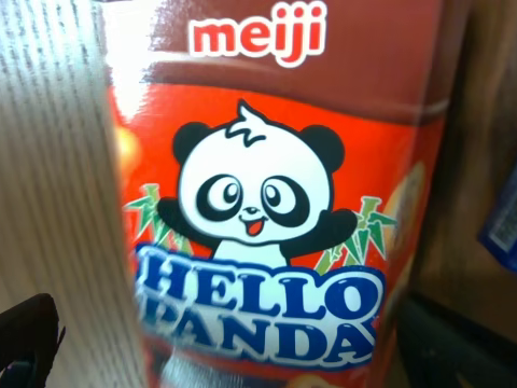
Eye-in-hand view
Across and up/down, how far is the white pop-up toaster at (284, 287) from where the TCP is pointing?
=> I don't see a white pop-up toaster.
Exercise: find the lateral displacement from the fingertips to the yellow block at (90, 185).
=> I can't spot any yellow block.
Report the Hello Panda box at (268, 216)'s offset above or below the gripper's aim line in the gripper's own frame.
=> Should be 0.037 m up.
